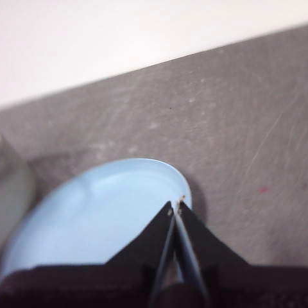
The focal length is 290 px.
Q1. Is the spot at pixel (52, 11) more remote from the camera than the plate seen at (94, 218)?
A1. yes

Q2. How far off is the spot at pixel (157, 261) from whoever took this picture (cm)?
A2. 8.1 cm

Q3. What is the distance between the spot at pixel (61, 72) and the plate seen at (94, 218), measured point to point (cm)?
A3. 60.7 cm

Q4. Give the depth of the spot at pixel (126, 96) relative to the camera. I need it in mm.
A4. 633 mm

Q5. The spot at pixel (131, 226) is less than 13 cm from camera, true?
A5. no

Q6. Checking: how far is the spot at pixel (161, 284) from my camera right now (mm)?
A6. 87 mm

